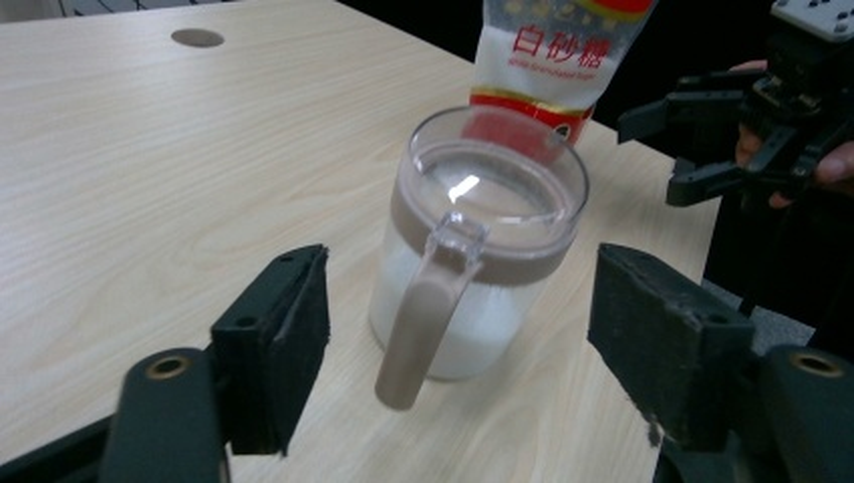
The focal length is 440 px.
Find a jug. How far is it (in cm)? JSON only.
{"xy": [490, 184], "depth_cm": 19.5}
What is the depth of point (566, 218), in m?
0.18
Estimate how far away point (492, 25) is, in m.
0.30
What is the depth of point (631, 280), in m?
0.08
